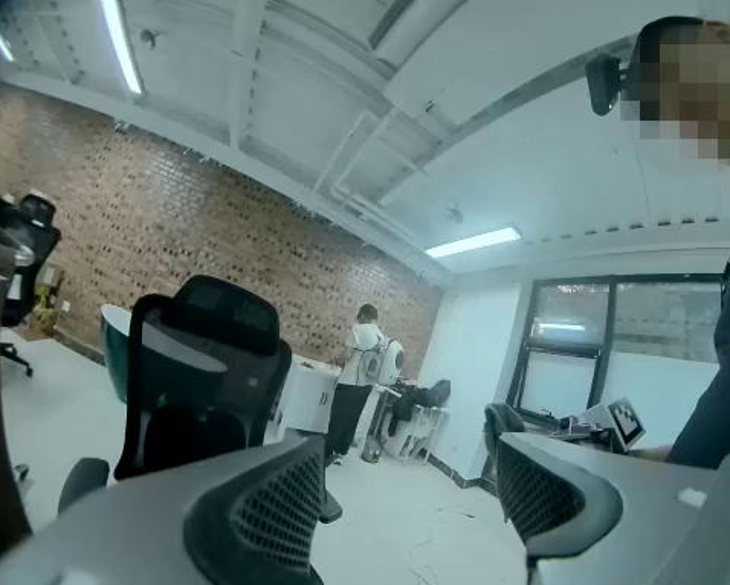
So how far is the surface at [275, 208] from the surface at [590, 278]?
13.8 ft
What's the camera depth reading for the surface at [520, 367]?
8.3 ft
Camera-to-surface at [300, 396] range?
8.1 ft
Tell me: the surface at [275, 208] or the surface at [355, 457], which is nearer the camera?
the surface at [355, 457]
